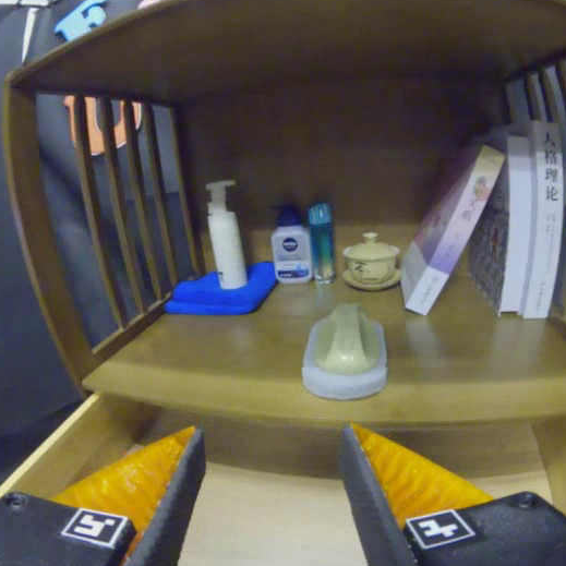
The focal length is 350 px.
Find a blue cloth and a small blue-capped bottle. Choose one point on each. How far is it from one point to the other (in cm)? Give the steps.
Blue cloth: pixel (201, 298), depth ≈ 48.4 cm
Small blue-capped bottle: pixel (322, 216), depth ≈ 49.5 cm
Difference in the image plane ≈ 21.8 cm
Depth difference = 49.5 - 48.4 = 1.1 cm
Straight-line distance = √(difference in the image plane² + depth difference²) = √(21.8² + 1.1²) = 21.8 cm
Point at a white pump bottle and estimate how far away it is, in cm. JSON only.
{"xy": [225, 236], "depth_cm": 51.4}
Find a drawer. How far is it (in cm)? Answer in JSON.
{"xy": [288, 500], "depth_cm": 29.4}
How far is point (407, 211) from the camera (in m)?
0.503
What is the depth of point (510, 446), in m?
0.295
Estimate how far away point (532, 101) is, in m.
0.278
